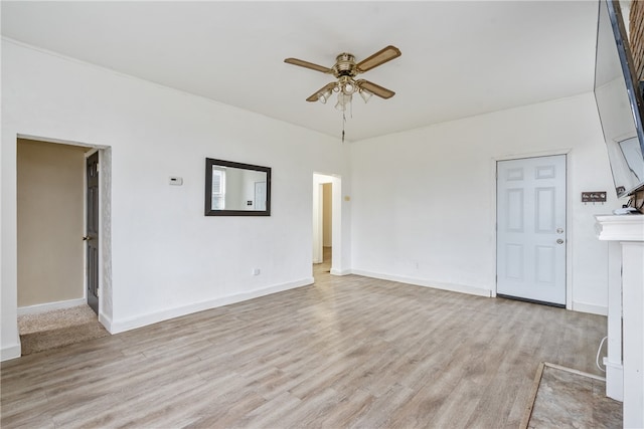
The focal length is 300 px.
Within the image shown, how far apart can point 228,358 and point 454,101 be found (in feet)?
13.6

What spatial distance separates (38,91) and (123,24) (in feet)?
3.74

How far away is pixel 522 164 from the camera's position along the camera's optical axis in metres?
4.39

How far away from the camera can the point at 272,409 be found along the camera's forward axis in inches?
78.0

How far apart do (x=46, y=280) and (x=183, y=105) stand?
2863 mm

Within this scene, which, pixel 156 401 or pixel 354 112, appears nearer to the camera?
pixel 156 401

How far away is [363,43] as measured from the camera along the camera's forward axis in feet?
8.92

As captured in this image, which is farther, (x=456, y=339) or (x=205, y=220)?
(x=205, y=220)

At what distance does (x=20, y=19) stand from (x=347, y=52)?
8.79 feet

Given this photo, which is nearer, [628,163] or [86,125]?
[628,163]

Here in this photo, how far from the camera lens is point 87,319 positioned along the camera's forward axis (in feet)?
11.7

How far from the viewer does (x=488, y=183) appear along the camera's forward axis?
4672mm

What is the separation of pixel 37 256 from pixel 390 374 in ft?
14.6

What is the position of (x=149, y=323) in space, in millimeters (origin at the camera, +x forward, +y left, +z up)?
(3465, 1982, -1248)

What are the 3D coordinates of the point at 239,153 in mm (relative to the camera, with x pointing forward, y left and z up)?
(4418, 1201, 899)

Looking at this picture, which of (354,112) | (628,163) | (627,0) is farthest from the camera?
(354,112)

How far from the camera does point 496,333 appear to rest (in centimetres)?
327

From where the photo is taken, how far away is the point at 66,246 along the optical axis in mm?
4043

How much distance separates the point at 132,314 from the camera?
3359mm

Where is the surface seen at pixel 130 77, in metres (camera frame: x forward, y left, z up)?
(3.35, 2.13, 1.52)

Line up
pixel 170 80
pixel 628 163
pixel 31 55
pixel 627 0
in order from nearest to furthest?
pixel 628 163 < pixel 627 0 < pixel 31 55 < pixel 170 80

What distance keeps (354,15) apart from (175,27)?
1.48m

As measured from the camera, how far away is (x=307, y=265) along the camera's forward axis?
5430mm
